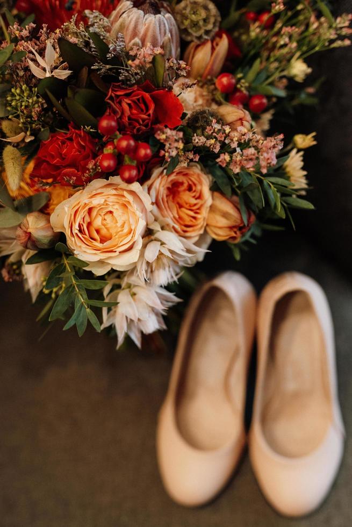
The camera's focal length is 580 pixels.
Input: Can I get the width of the cream rose @ (105, 223)?
[a] 2.2 centimeters [b] 3.9 centimeters [c] 7.0 centimeters [d] 12.4 centimeters
Output: c
Input: Length of the nude ballet flat @ (294, 397) (longest side)?
[a] 27.2 centimeters [b] 55.3 centimeters
Output: a
Input: Based on this photo, what's the distance between the green seed pod @ (13, 167) and the red rose @ (143, 107)?
[a] 5.3 centimeters [b] 10.7 centimeters
Output: b
Input: Does the nude ballet flat @ (294, 397) surpass 15 centimeters in width?
[a] Yes [b] No
Output: b
Input: Let me check the distance from the cream rose @ (105, 223) to the nude ballet flat @ (294, 397).
[a] 16.9 centimeters [b] 72.7 centimeters [c] 35.0 centimeters
Output: c
Input: The length of the green seed pod @ (13, 167) is what?
[a] 2.1 centimeters [b] 3.5 centimeters
Output: b
